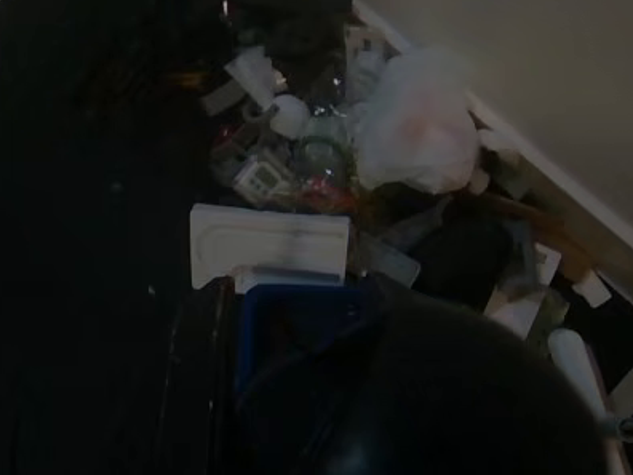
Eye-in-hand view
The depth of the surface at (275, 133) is 66.0 cm.
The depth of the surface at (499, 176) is 64.7 cm.
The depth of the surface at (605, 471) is 9.9 cm.
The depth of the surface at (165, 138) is 67.7 cm.
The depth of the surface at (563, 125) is 56.8 cm.
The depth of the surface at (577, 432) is 8.9 cm.
